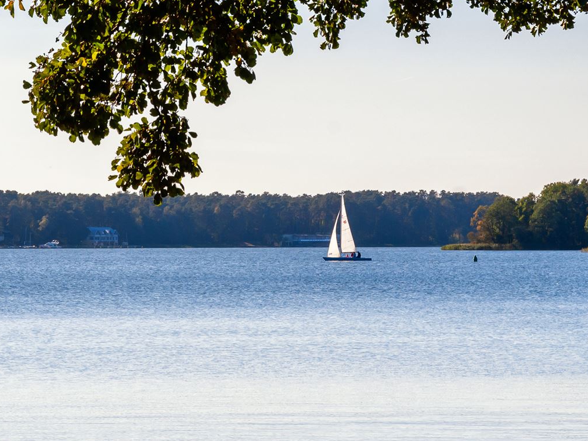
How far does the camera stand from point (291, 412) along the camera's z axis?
45.9m

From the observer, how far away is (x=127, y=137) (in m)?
23.9

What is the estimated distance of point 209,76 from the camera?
2341 centimetres

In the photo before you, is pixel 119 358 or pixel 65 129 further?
pixel 119 358

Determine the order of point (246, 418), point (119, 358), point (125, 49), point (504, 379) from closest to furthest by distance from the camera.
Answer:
point (125, 49), point (246, 418), point (504, 379), point (119, 358)

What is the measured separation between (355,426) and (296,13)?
20.0 metres

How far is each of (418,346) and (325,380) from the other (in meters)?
19.4

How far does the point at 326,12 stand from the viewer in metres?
28.2

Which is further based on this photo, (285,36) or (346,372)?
(346,372)

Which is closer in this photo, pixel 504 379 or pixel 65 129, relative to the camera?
pixel 65 129

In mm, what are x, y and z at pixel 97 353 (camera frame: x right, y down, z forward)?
(-6503, 4416, 71376)

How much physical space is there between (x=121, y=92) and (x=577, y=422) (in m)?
22.1

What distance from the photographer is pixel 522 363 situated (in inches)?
2558

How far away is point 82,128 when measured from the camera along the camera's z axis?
22.6 metres

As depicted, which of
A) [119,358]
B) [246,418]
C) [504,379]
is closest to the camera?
[246,418]

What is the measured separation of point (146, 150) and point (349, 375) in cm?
3578

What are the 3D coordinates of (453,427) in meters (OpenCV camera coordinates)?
(3.14, 4.07, 42.27)

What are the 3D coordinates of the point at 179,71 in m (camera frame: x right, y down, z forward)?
(-1.23, -1.61, 23.21)

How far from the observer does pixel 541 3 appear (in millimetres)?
29458

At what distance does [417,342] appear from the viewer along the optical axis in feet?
258

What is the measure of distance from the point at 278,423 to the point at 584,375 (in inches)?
706

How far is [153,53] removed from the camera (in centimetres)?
1996

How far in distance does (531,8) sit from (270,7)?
7.12m
